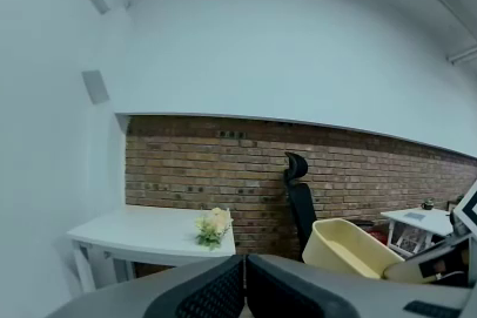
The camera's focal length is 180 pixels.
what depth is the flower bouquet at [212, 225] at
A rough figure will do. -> About 72 cm
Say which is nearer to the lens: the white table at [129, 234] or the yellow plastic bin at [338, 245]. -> The yellow plastic bin
